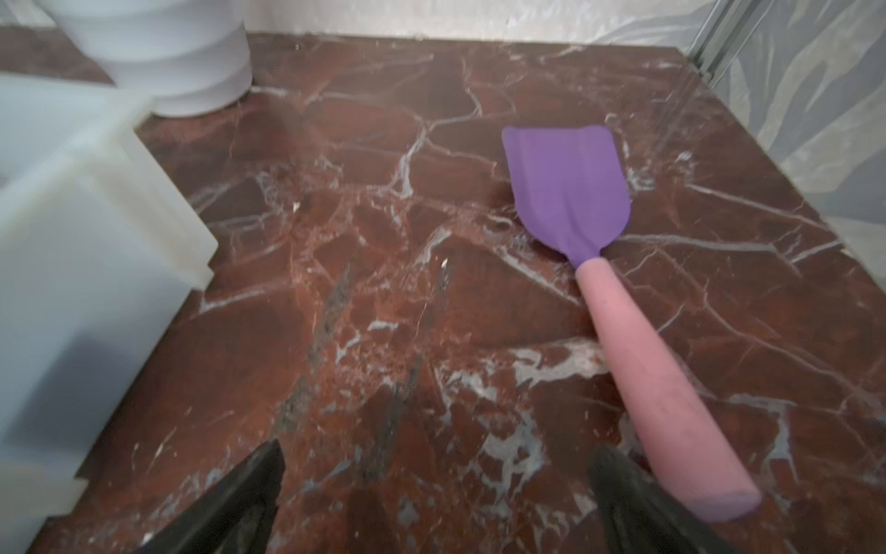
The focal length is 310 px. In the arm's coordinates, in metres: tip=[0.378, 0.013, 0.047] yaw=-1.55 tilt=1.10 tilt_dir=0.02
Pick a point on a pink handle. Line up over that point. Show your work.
Pink handle: at (699, 472)
Spot straight below the gripper: (427, 472)
Offset right in the picture ~ 0.086 m
Offset up in the picture ~ -0.004 m
Picture right, in the arm's axes = (cos(yaw), sin(yaw)) = (cos(-1.55), sin(-1.55)) = (0.021, -1.000)
Picture up, in the arm's axes = (-sin(yaw), cos(yaw)) = (1.000, 0.021)
Move = offset right * picture right + offset up * picture up = 0.086 * (0.021, -1.000) + (-0.004) * (1.000, 0.021) = (-0.002, -0.086) m
Goal = tip + move = (0.378, 0.013) + (-0.002, -0.086) = (0.376, -0.073) m
Length of the move = sqrt((-0.002)**2 + (-0.086)**2) = 0.086 m
Already lined up (within 0.02 m)? 0.086 >= 0.02, so no
